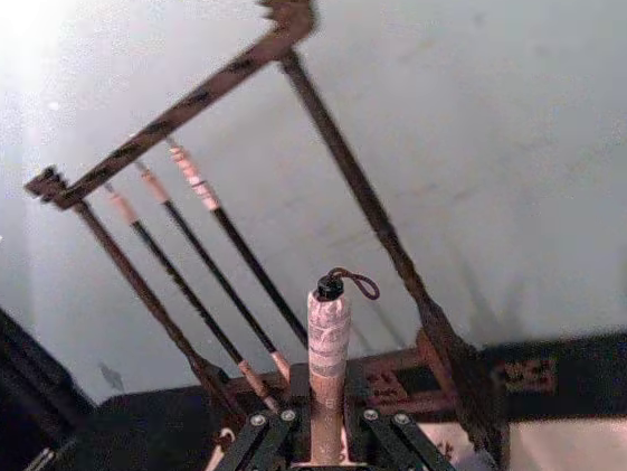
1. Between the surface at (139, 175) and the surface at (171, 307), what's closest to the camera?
The surface at (139, 175)
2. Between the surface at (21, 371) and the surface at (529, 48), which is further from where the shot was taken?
The surface at (21, 371)
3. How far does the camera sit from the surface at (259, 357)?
Around 61.5 centimeters
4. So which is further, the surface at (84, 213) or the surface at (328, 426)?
The surface at (84, 213)
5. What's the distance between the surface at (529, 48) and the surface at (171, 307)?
Around 54.7 centimeters
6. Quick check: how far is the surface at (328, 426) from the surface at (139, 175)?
Around 44.4 centimeters
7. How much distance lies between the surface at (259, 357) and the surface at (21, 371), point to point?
Around 60.6 centimeters
